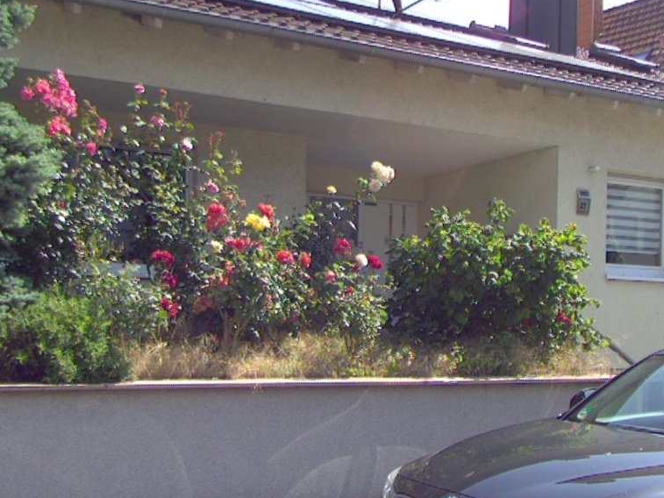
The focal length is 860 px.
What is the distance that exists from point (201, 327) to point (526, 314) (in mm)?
3196

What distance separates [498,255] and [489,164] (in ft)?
13.1

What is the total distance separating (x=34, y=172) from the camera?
16.4ft

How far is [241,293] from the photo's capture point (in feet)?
21.5

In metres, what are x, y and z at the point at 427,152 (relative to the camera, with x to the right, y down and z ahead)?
(1.26, -1.22, 11.84)

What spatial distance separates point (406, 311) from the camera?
333 inches

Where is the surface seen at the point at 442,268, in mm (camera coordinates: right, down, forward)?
(1001, 184, 8020)

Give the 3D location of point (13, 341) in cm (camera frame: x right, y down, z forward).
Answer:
(-204, 57, 540)

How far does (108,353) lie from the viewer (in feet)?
18.6

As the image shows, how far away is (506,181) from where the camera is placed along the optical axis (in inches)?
456

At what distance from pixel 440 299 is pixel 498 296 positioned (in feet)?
1.89

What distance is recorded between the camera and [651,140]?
38.9 ft

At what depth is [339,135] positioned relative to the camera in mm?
10712

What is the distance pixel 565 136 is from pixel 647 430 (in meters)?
7.13

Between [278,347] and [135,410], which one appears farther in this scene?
[278,347]

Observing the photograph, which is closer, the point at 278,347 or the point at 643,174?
the point at 278,347

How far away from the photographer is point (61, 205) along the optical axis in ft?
21.6

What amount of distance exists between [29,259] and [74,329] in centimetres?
108

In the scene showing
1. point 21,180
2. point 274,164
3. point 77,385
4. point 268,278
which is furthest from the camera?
point 274,164

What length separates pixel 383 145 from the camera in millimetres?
11258

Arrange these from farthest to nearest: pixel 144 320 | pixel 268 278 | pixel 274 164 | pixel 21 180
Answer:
pixel 274 164 > pixel 268 278 > pixel 144 320 > pixel 21 180

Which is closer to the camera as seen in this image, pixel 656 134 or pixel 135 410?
pixel 135 410

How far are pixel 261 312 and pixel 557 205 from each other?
530cm
